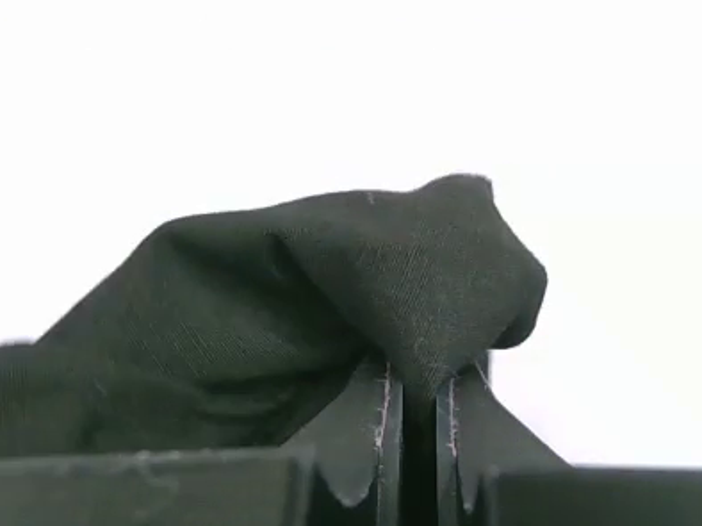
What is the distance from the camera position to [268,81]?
34.0cm

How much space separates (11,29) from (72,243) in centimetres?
11.6

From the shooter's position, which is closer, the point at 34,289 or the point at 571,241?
the point at 571,241

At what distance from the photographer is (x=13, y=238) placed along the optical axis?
42.8 cm

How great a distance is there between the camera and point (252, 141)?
0.36 m

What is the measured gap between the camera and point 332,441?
0.301 feet

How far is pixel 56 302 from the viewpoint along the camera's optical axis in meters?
0.44

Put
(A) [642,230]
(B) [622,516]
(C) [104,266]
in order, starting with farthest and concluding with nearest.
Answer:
(C) [104,266] → (A) [642,230] → (B) [622,516]

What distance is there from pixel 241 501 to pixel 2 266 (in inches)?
17.73

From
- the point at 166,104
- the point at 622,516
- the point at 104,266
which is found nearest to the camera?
the point at 622,516

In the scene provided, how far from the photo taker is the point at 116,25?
0.35 m

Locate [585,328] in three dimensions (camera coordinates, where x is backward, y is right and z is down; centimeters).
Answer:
(-34.4, 11.9, 3.4)

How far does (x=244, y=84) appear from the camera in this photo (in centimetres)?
34.5

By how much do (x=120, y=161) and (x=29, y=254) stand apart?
9.4 centimetres

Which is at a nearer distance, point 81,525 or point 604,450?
point 81,525

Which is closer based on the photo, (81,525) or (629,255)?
(81,525)

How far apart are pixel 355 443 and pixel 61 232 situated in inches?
14.42

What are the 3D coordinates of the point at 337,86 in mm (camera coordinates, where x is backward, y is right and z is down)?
(-331, -5, -82)

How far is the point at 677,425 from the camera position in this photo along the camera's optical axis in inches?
13.77

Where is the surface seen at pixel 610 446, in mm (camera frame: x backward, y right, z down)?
(-370, 143, 102)

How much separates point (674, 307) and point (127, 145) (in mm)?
289

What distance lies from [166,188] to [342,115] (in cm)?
10.8

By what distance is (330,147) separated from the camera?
344mm
